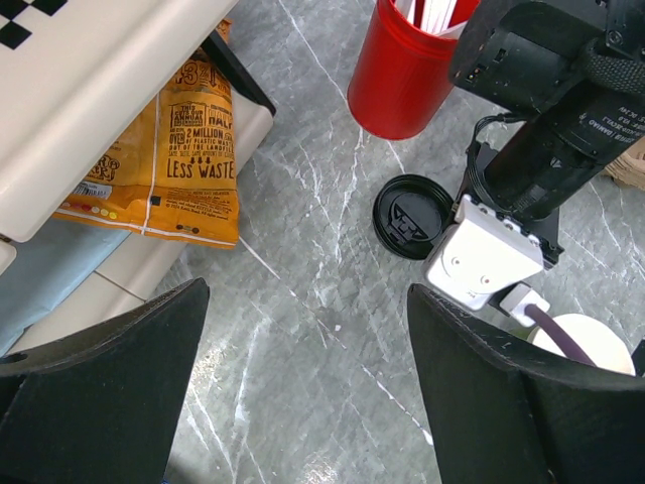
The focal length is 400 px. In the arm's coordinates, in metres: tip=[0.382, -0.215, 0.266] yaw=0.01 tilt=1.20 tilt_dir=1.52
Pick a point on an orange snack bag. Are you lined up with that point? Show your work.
Orange snack bag: at (177, 166)
Going straight down, the gripper lands at: (280, 342)
Offset right in the image ≈ -0.102 m
Offset up in the image ≈ 0.148 m
Image right, in the arm's axes = (cos(yaw), sin(yaw)) = (cos(0.01), sin(0.01)) = (1.000, 0.010)
Image up, in the arm's axes = (-sin(yaw), cos(yaw)) = (-0.010, 1.000)
Move = offset right × image right + offset up × image up = -0.102 × (1.000, 0.010) + 0.148 × (-0.010, 1.000) = (-0.103, 0.147) m
New position = tip + move = (0.382, -0.215) + (-0.103, 0.147) = (0.279, -0.068) m
Length of the move = √((-0.103)² + 0.147²) = 0.179 m
Lined up (within 0.02 m)? 0.179 ≥ 0.02, so no
